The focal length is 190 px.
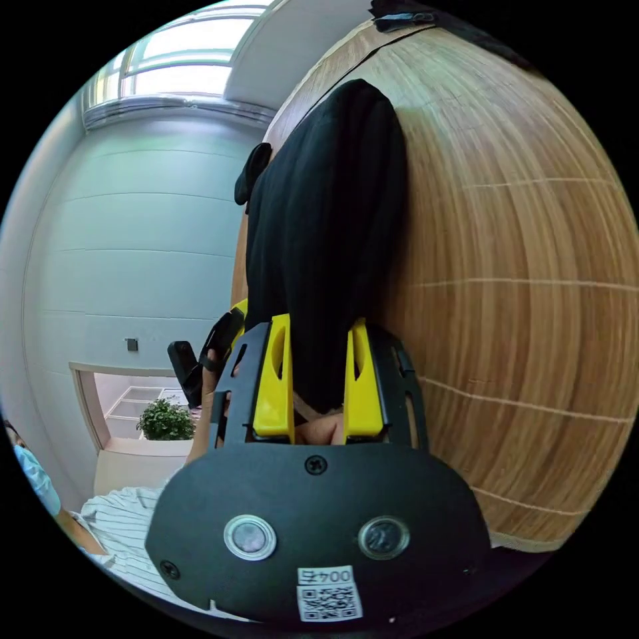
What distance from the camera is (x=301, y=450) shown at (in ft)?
0.161

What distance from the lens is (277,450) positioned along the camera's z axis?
0.161 feet
